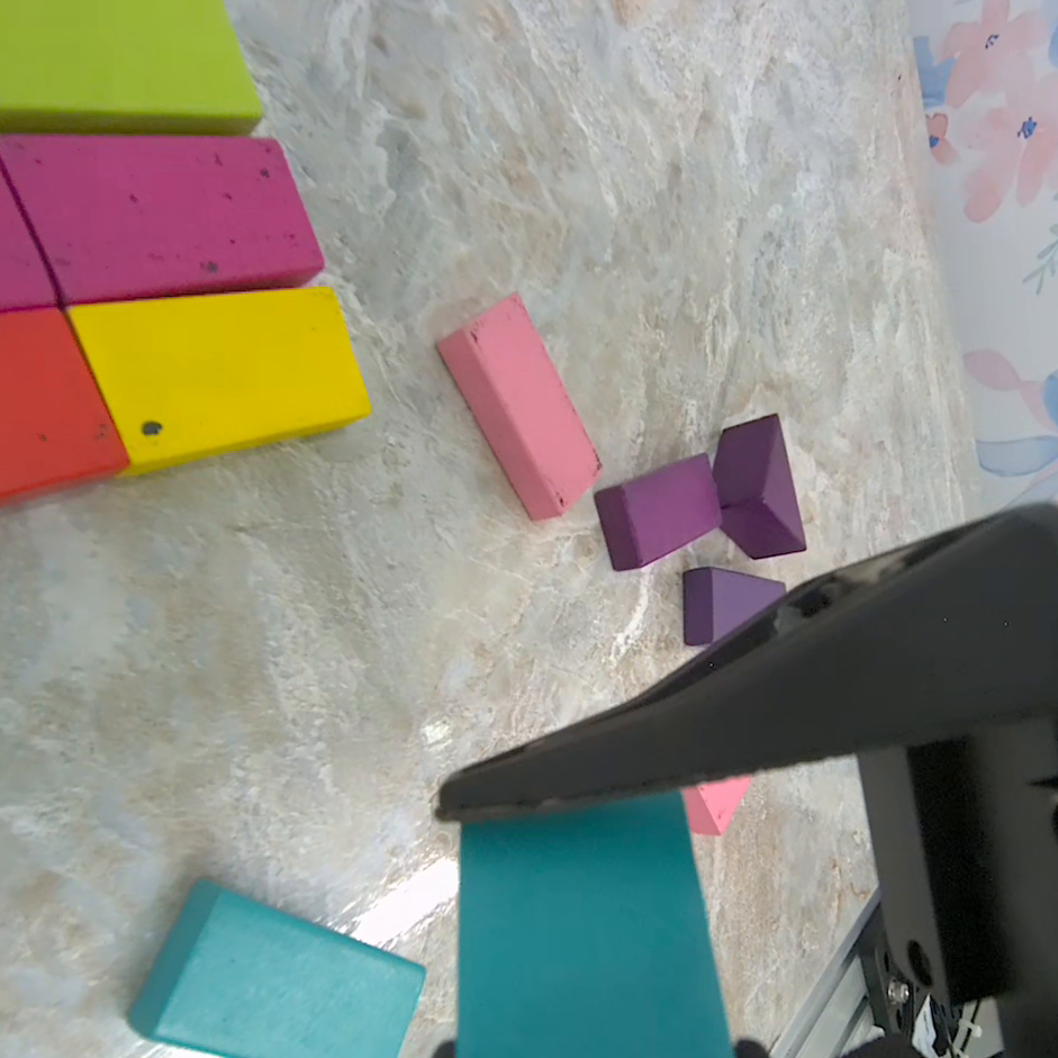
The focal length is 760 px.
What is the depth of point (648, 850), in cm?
9.6
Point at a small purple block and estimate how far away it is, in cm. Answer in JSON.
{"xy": [660, 511], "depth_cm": 28.1}
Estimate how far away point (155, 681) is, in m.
0.168
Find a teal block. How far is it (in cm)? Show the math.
Position in the image: (263, 988)
Edges: (159, 951), (399, 1048)
Size in pixels = √((399 − 159)² + (1048 − 951)²) = 259 px
True size ≈ 6.1 cm
Depth = focal length × true size / size in pixels = 760 × 6.1 / 259 = 17.9 cm
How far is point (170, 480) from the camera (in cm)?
17.2
